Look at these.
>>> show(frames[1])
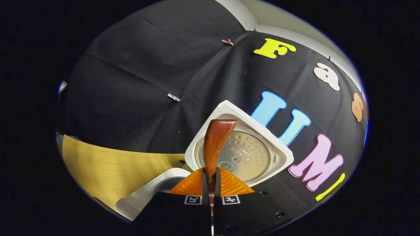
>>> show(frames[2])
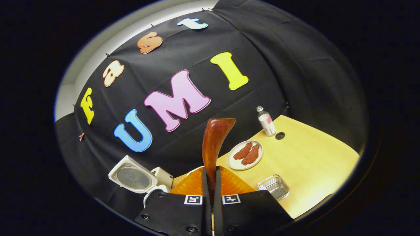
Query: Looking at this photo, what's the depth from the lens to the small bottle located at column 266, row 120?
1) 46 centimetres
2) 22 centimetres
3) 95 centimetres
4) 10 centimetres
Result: 1
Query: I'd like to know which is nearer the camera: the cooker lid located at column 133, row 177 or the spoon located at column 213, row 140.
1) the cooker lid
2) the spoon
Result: 2
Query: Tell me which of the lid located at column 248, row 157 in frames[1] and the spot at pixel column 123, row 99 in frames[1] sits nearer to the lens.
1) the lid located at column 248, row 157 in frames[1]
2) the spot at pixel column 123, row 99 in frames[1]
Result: 1
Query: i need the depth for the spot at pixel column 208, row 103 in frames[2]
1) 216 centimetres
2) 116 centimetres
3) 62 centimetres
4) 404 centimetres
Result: 3
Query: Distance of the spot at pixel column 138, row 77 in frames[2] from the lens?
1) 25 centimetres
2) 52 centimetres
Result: 2
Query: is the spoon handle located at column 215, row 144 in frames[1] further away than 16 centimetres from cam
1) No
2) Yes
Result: 1
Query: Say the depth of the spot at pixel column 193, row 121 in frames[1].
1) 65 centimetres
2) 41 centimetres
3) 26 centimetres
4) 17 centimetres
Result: 1
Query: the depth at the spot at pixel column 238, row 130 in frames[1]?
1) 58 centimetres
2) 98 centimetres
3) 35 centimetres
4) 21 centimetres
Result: 4
